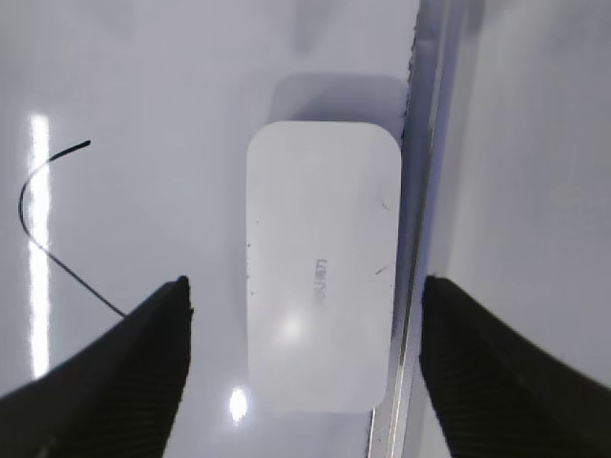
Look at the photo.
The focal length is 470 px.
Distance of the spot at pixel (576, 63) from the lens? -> 200mm
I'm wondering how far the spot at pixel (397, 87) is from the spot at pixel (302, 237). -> 78mm
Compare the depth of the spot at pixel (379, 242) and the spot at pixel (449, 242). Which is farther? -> the spot at pixel (449, 242)
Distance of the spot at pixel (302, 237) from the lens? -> 199mm
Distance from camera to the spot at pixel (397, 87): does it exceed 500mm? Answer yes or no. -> no
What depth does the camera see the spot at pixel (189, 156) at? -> 219mm
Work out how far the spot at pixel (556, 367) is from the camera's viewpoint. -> 77mm
